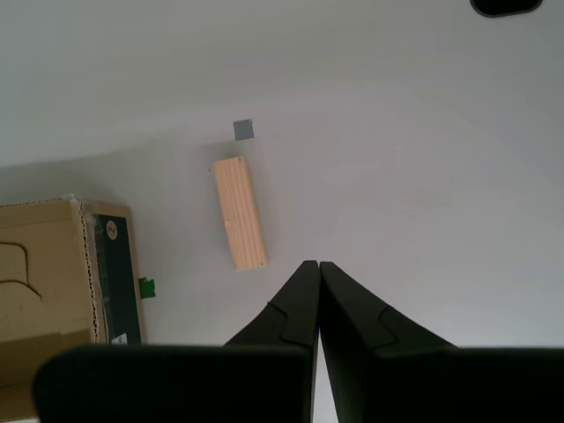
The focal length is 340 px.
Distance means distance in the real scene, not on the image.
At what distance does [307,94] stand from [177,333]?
0.346 m

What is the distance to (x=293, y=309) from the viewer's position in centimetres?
7.1

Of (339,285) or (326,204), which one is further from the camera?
(326,204)

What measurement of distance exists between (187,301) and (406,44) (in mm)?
439

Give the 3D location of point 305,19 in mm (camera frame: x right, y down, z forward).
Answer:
(22, -259, 454)

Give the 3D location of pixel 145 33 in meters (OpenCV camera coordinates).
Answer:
(-0.191, -0.241, 0.450)

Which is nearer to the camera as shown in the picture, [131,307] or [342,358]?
[342,358]

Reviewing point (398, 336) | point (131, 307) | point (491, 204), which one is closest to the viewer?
point (398, 336)

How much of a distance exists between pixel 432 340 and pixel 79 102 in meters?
0.513

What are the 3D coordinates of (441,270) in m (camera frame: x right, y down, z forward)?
(0.192, 0.072, 0.427)

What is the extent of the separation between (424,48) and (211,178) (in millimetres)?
329

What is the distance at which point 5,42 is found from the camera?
44.8 centimetres

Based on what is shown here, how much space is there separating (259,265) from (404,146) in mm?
240

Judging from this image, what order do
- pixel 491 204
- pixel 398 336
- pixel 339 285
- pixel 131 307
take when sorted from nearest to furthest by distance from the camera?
pixel 398 336
pixel 339 285
pixel 131 307
pixel 491 204

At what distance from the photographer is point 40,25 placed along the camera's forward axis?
0.450 m

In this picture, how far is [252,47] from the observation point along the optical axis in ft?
1.476

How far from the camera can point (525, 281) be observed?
1.390ft

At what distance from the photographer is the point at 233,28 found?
452 mm

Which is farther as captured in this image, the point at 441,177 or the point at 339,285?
the point at 441,177

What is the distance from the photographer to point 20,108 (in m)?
0.441

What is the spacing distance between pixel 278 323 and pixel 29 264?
0.470m

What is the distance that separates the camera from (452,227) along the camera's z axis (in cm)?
43.1

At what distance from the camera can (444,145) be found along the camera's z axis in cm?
43.9
